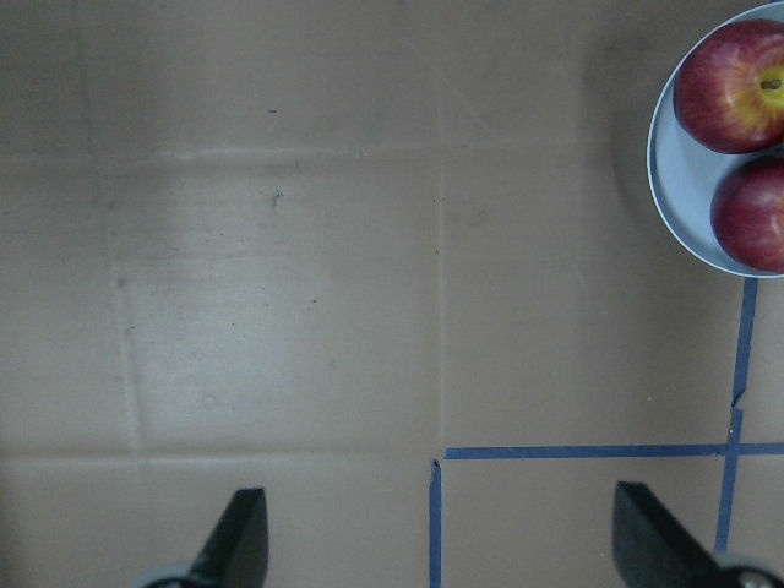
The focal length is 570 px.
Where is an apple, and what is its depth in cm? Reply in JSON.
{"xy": [728, 98], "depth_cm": 33.2}
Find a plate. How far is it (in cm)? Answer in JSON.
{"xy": [687, 172], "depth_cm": 39.9}
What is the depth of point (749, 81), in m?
0.328
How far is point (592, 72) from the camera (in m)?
0.395
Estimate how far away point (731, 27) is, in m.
0.336
